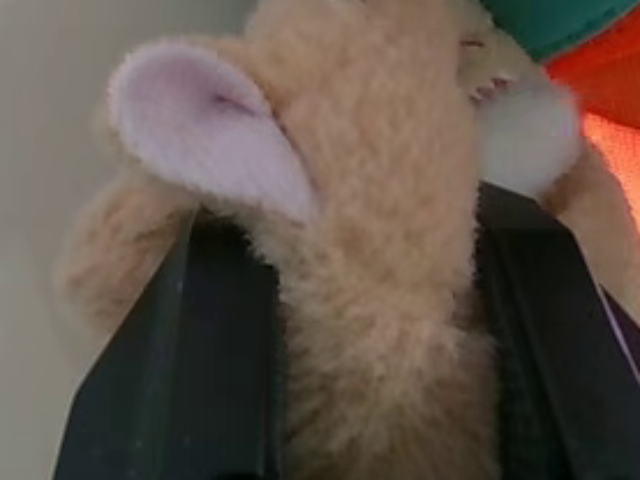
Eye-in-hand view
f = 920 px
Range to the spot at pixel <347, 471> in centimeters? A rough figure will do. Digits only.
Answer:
7
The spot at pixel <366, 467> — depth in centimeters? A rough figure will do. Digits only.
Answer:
7
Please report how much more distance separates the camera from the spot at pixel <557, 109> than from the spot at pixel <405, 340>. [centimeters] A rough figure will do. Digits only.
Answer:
3
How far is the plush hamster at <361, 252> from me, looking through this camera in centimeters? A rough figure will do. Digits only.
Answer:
7
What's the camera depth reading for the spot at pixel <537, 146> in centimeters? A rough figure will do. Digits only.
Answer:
10
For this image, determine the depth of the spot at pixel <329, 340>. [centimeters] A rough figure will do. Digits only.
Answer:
7
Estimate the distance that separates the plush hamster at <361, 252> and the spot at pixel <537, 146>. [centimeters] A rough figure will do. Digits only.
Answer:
3
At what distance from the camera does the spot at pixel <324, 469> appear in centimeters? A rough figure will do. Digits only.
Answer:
7
